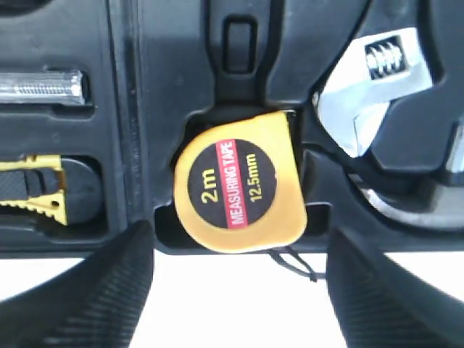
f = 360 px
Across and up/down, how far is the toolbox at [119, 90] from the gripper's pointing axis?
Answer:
4.7 centimetres to the left, 4.8 centimetres up.
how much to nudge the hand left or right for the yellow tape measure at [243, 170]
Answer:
0.5 centimetres to the right.
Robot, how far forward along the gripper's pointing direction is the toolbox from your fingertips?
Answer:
5.0 centimetres.
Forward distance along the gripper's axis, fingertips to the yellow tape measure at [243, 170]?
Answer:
5.1 centimetres.
